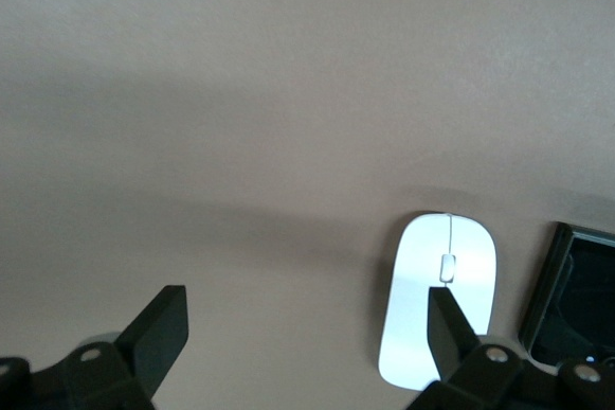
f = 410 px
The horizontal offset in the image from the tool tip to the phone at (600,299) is 6.3 inches to the right.
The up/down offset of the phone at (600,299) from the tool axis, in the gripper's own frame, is 0.8 inches down.
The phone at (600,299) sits 9.0 inches from the camera.
